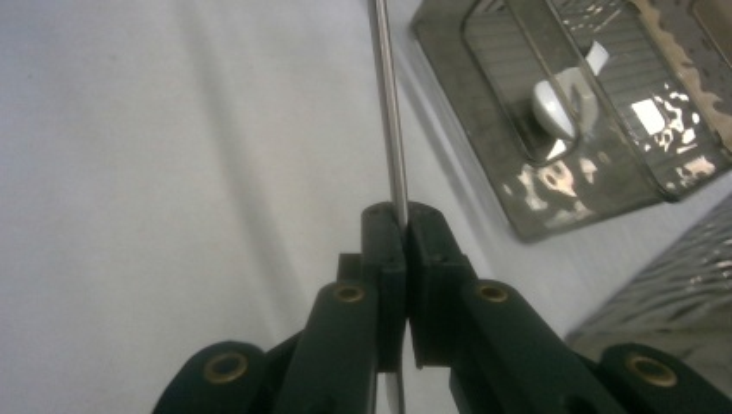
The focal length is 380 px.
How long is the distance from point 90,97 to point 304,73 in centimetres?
9.2

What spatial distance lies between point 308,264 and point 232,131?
6.7 cm

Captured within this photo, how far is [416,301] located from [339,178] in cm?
10.5

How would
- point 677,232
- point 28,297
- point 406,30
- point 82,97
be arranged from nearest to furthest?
point 28,297
point 82,97
point 406,30
point 677,232

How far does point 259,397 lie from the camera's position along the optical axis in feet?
0.173

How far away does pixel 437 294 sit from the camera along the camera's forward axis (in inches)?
2.98

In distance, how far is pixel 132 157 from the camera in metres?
0.147

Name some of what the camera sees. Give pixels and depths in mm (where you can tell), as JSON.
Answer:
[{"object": "thin metal chopstick", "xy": [389, 104]}, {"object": "white spoon", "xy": [558, 104], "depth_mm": 160}]

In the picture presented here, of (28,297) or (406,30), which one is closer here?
(28,297)

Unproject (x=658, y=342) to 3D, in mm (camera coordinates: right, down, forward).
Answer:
(119, 55, 151)

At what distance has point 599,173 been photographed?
5.93 inches

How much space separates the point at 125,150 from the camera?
146 millimetres

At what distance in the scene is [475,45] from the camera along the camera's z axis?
0.186 meters

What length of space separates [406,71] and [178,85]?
11.9 cm

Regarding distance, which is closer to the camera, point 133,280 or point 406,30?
point 133,280

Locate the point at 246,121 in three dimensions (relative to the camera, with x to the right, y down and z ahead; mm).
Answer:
(-54, -39, 169)

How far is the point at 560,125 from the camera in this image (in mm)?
160

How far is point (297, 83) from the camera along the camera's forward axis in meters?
0.185
